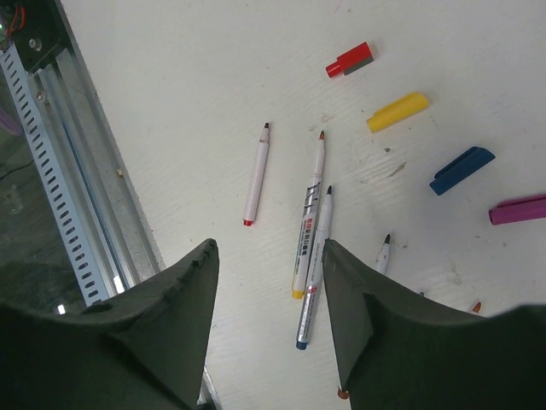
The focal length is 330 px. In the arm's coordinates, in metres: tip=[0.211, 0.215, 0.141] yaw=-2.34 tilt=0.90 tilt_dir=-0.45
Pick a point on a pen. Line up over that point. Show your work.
Pen: at (313, 191)
Spot straight below the gripper: (329, 224)
Error right in the picture ≈ -0.012 m
Error up in the picture ≈ 0.026 m
Picture right, in the arm's axes = (cos(yaw), sin(yaw)) = (cos(-2.34), sin(-2.34)) = (-0.696, -0.718)
Picture up, in the arm's axes = (-sin(yaw), cos(yaw)) = (0.718, -0.696)
Move = error right * picture right + error up * picture up = -0.012 * (-0.696, -0.718) + 0.026 * (0.718, -0.696) = (0.027, -0.009) m
New position = tip + move = (0.211, 0.215) + (0.027, -0.009) = (0.238, 0.206) m
Length of the move = sqrt(0.027^2 + (-0.009)^2) = 0.028 m
Lined up before moving (within 0.02 m)? 0.028 >= 0.02, so no
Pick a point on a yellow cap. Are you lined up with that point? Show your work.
Yellow cap: at (414, 102)
Spot straight below the gripper: (329, 224)
Error right in the picture ≈ 0.061 m
Error up in the picture ≈ 0.087 m
Picture right, in the arm's axes = (cos(yaw), sin(yaw)) = (cos(-2.34), sin(-2.34)) = (-0.696, -0.718)
Picture up, in the arm's axes = (-sin(yaw), cos(yaw)) = (0.718, -0.696)
Move = error right * picture right + error up * picture up = 0.061 * (-0.696, -0.718) + 0.087 * (0.718, -0.696) = (0.020, -0.104) m
New position = tip + move = (0.211, 0.215) + (0.020, -0.104) = (0.231, 0.111) m
Length of the move = sqrt(0.020^2 + (-0.104)^2) = 0.106 m
Lined up (within 0.02 m)? 0.106 >= 0.02, so no
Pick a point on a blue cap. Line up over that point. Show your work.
Blue cap: at (476, 157)
Spot straight below the gripper: (329, 224)
Error right in the picture ≈ 0.099 m
Error up in the picture ≈ 0.047 m
Picture right, in the arm's axes = (cos(yaw), sin(yaw)) = (cos(-2.34), sin(-2.34)) = (-0.696, -0.718)
Picture up, in the arm's axes = (-sin(yaw), cos(yaw)) = (0.718, -0.696)
Move = error right * picture right + error up * picture up = 0.099 * (-0.696, -0.718) + 0.047 * (0.718, -0.696) = (-0.035, -0.104) m
New position = tip + move = (0.211, 0.215) + (-0.035, -0.104) = (0.176, 0.111) m
Length of the move = sqrt((-0.035)^2 + (-0.104)^2) = 0.110 m
Lined up before moving (within 0.02 m)? 0.110 >= 0.02, so no
